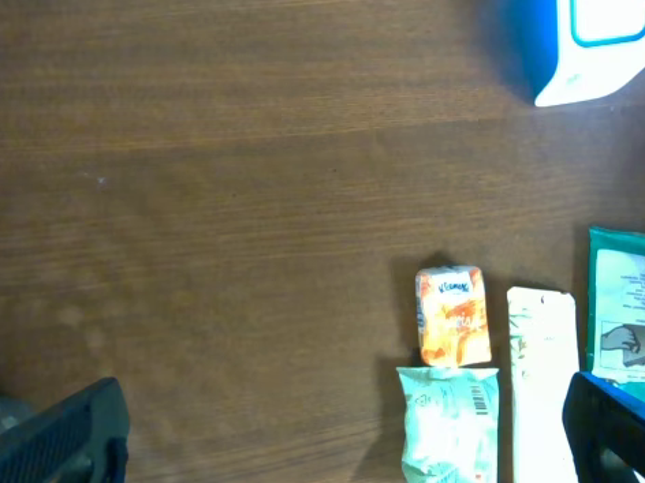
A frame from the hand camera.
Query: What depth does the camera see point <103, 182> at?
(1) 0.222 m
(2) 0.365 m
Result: 2
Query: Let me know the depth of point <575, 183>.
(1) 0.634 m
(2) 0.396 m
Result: 2
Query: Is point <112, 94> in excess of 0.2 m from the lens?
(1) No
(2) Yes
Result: 2
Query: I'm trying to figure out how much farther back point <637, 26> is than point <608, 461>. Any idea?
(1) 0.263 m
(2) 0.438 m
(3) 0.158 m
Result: 1
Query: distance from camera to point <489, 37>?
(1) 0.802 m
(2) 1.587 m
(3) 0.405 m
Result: 3
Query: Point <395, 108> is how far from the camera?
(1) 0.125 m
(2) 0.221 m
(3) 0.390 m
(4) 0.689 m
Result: 3
